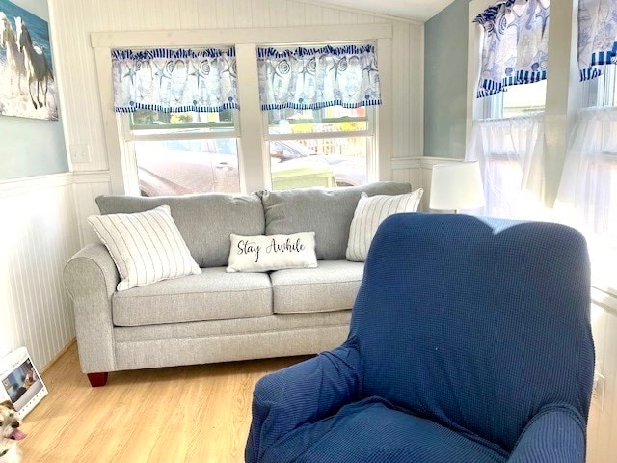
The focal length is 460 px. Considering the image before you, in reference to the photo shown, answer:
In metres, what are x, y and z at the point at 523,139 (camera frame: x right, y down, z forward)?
(0.95, -0.41, 2.02)

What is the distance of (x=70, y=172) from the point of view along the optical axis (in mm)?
3102

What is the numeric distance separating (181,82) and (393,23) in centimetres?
151

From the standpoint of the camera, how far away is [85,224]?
321 cm

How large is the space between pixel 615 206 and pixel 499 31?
1.09 meters

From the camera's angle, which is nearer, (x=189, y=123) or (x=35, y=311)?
(x=35, y=311)

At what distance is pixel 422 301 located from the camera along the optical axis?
145 centimetres

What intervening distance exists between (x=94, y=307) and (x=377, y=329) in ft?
4.79

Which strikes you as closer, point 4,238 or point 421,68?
point 4,238

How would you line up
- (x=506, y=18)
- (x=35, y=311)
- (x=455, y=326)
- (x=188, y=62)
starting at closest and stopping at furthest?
(x=455, y=326), (x=506, y=18), (x=35, y=311), (x=188, y=62)

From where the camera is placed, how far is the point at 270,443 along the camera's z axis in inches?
48.3

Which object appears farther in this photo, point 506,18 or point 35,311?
point 35,311

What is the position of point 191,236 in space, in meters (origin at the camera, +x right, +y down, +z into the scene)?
(-0.70, 0.03, 2.75)

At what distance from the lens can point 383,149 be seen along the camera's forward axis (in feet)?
11.0

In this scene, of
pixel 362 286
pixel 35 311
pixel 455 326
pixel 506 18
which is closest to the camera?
pixel 455 326

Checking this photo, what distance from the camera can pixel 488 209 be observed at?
2.41 m

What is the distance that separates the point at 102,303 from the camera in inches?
88.3

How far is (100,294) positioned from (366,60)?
2.27 meters

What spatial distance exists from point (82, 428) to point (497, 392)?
1.76 m

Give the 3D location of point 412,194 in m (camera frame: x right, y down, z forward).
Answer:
(0.60, -0.22, 2.66)

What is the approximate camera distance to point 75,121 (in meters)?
3.12

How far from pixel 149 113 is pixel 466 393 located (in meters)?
2.78

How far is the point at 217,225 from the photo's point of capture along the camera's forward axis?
279cm
